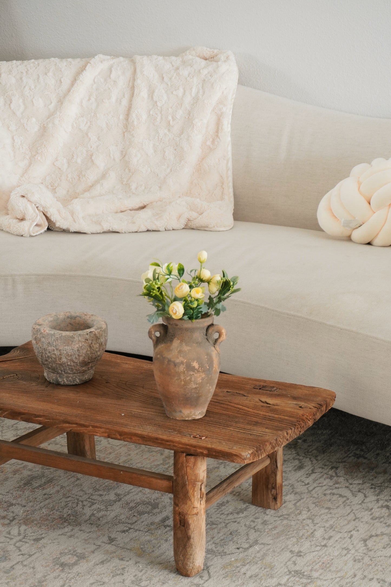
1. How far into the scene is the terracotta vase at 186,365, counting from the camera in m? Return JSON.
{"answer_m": 2.50}
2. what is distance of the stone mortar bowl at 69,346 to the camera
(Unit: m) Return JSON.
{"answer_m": 2.67}
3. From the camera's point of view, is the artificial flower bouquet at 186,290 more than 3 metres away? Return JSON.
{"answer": false}
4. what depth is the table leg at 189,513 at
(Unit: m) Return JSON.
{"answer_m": 2.52}
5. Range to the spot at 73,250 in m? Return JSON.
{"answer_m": 3.72}
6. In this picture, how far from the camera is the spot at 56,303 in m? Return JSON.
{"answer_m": 3.64}
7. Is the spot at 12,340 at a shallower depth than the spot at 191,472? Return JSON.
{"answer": false}
